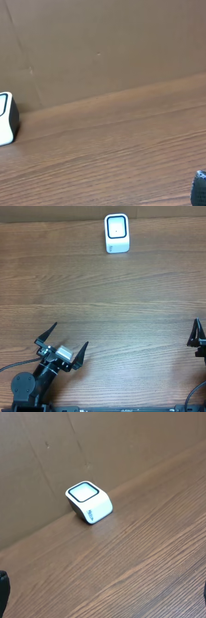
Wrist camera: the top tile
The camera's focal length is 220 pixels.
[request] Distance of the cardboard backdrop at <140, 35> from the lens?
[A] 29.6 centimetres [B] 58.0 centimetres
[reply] B
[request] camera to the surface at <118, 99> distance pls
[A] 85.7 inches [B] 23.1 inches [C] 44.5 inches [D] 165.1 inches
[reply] B
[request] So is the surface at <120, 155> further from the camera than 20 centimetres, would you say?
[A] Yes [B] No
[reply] A
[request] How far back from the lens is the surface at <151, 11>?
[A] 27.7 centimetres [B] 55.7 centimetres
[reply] B
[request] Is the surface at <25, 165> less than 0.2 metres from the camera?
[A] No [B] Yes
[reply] A
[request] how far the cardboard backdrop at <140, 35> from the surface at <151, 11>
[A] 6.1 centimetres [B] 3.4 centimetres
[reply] A
